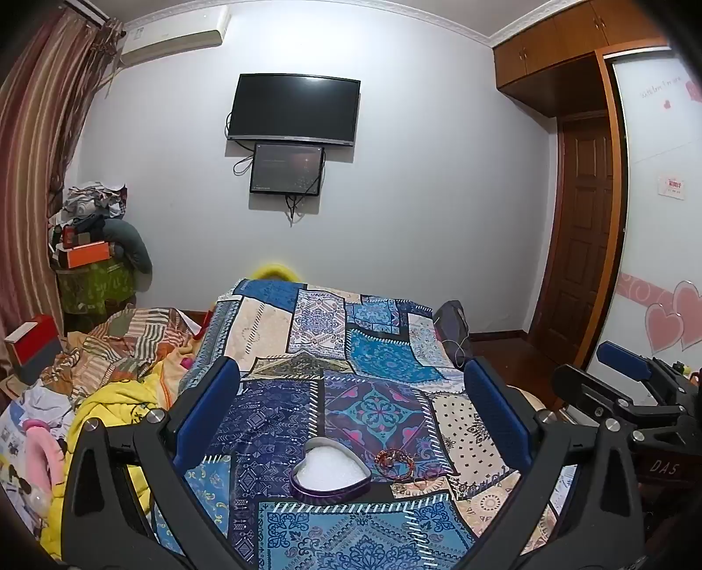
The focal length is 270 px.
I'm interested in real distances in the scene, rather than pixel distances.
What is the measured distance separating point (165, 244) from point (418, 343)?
1580mm

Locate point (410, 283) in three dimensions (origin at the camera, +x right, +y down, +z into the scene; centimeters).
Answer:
(39.3, 0.8, 178.0)

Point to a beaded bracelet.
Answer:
(393, 462)

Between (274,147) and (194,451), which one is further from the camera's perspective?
(274,147)

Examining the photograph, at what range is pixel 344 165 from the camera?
148.9 cm

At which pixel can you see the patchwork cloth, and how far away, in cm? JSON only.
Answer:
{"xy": [373, 350], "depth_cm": 80.4}

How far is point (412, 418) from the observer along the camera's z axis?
0.420 m

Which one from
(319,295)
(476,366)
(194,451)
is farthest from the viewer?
(319,295)

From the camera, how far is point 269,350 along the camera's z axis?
68.8 centimetres

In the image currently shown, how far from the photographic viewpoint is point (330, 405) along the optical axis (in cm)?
42.6

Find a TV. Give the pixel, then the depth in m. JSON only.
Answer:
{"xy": [294, 109], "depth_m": 1.276}

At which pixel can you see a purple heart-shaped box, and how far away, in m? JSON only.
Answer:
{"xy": [331, 475], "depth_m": 0.277}

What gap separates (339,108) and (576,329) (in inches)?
86.30

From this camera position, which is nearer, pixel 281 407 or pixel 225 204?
pixel 281 407

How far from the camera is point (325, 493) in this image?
25.0 cm

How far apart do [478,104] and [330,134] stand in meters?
1.137

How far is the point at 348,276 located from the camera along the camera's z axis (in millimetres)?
1691

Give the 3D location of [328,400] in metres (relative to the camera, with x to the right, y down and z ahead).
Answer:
(-0.041, 0.204, 0.434)

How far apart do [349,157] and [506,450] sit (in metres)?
1.624

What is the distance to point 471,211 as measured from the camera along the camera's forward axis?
5.588 ft

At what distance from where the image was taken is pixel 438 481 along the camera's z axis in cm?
29.5
